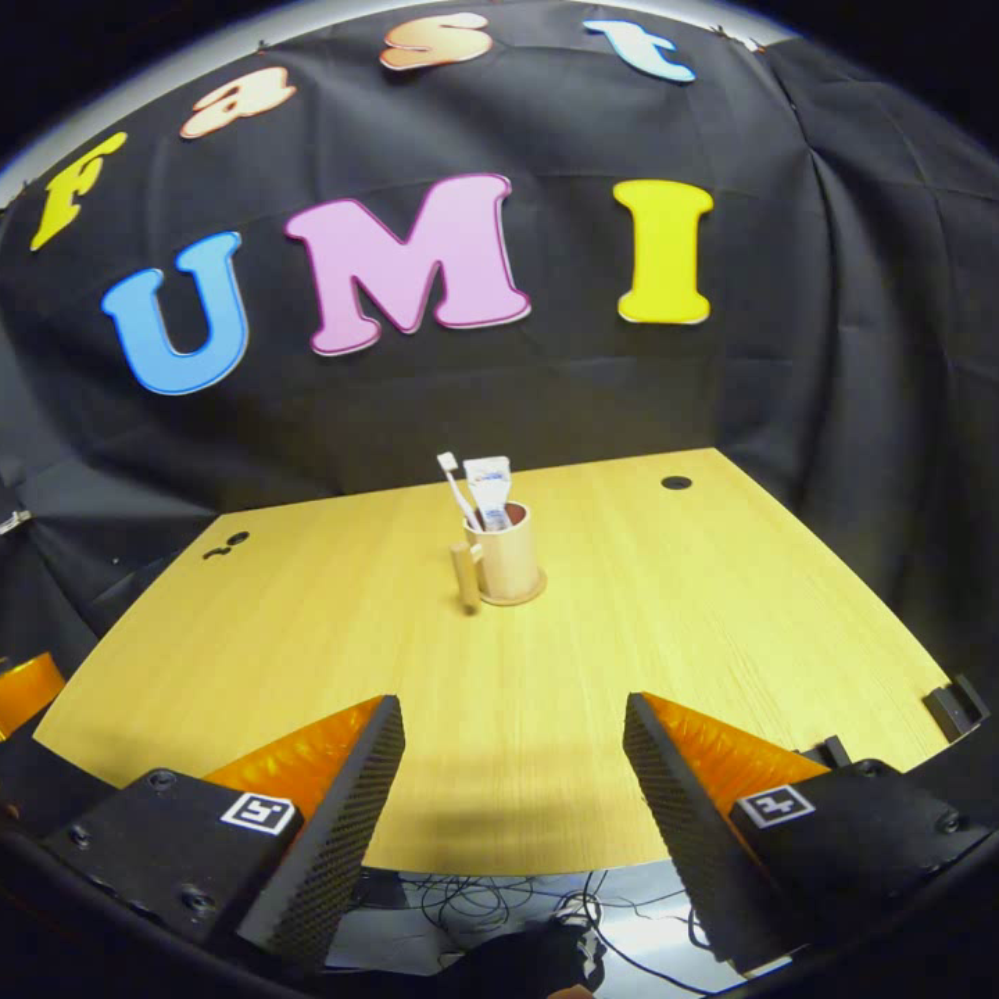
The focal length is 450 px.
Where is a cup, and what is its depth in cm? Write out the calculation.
Pixel: (500, 577)
Endpoints: (454, 567), (535, 548)
Span in pixels = sqrt((535 - 454)^2 + (567 - 548)^2) = 83 px
Real span: about 9.5 cm
Distance = focal length * real span / span in pixels = 450 * 9.5 / 83 = 51.5 cm
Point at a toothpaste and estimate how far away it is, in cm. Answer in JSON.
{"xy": [494, 511], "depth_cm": 47.7}
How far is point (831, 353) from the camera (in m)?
0.62
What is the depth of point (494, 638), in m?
0.47
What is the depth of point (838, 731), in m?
0.26
